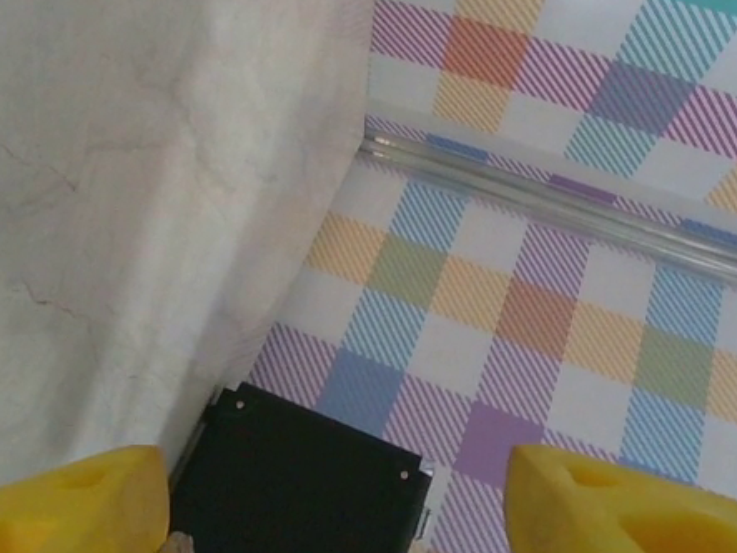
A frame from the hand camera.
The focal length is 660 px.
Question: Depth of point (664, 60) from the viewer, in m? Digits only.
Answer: 0.669

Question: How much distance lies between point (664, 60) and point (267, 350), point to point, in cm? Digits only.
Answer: 55.4

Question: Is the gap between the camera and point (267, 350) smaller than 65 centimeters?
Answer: no

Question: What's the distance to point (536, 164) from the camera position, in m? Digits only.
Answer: 0.888

